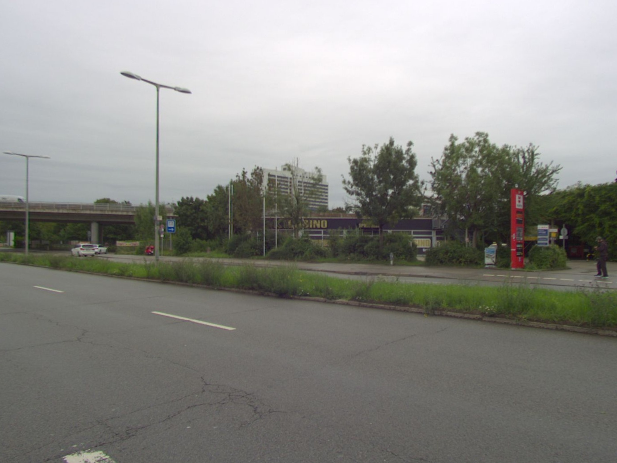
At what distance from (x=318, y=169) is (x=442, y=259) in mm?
15000

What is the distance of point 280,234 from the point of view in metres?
42.4

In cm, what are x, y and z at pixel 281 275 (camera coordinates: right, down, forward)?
(-76, 118, 1241)

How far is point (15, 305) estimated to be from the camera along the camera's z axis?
10036 millimetres

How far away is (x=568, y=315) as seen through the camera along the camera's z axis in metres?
6.83

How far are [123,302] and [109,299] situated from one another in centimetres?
72

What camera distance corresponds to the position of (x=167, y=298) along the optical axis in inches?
427

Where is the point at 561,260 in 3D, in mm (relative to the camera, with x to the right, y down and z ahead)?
(15357, 1725, 26982)

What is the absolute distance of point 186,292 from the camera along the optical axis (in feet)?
39.3

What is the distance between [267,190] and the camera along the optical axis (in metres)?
37.0

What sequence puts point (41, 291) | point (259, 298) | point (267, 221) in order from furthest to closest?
point (267, 221)
point (41, 291)
point (259, 298)

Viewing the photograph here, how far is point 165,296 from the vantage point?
11.4 metres

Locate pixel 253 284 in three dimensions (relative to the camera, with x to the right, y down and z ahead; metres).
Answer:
(-1.54, 1.46, 12.42)

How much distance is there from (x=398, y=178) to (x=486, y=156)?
632cm

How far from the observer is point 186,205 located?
61820 mm

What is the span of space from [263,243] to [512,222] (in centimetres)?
2210

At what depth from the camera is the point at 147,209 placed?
55619mm

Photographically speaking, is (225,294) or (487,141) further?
(487,141)

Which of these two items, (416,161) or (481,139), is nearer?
(481,139)

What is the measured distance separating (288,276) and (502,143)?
64.9ft

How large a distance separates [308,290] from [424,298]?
316cm

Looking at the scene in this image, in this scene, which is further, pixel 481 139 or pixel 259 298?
pixel 481 139

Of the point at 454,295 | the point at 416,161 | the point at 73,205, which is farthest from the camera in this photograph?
the point at 73,205
